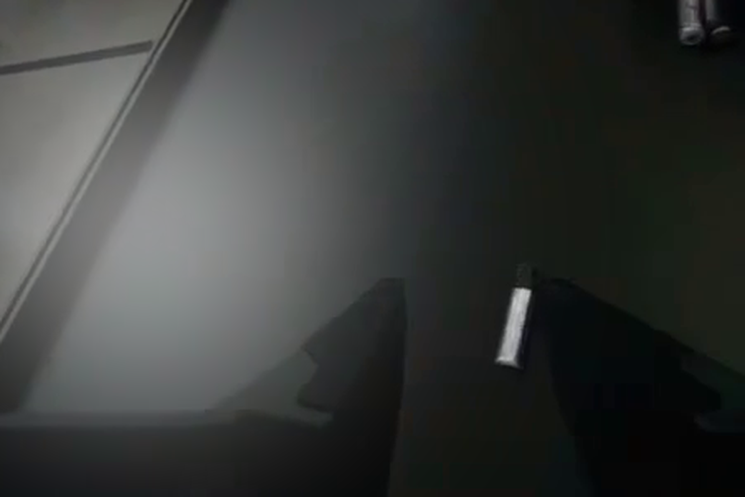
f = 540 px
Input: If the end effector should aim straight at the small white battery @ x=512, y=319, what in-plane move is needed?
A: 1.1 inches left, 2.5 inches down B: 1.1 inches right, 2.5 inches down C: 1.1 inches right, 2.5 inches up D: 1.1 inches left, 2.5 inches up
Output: B: 1.1 inches right, 2.5 inches down
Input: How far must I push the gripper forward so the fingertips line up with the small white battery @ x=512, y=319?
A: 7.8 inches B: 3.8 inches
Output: B: 3.8 inches
